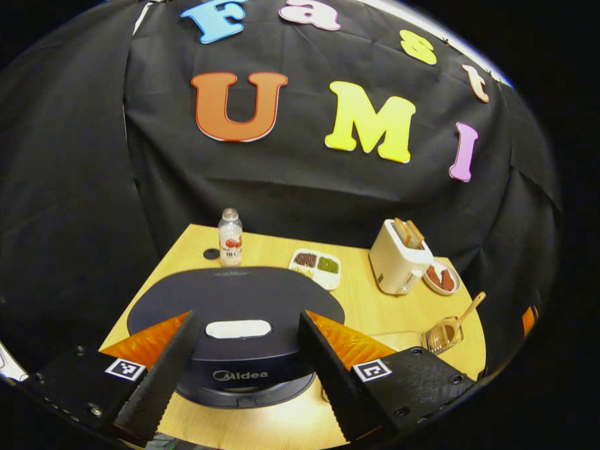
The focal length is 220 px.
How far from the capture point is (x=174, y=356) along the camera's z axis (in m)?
0.075

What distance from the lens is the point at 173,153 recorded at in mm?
608

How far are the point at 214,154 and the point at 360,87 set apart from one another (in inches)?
23.30

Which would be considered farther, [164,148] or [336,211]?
[336,211]

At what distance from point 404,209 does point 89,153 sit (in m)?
1.153

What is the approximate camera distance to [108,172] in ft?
1.542

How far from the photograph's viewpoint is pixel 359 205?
789 mm

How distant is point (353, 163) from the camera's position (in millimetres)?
723

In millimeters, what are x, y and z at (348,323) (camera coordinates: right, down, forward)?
(129, 266, 457)

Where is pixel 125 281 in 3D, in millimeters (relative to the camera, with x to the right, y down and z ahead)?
(-699, 265, 618)

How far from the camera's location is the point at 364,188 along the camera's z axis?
0.762 metres

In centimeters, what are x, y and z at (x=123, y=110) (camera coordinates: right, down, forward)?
(-57.7, -47.6, 43.8)

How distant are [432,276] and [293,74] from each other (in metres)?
0.899

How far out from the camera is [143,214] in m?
0.689

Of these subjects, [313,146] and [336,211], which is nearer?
[313,146]

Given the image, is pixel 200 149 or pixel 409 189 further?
pixel 409 189

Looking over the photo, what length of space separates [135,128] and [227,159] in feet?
1.287

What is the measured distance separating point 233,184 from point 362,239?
0.568 m

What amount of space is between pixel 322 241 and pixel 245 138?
54.0 centimetres

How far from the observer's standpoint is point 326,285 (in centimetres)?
55.5

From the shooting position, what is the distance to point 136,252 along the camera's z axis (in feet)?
2.215
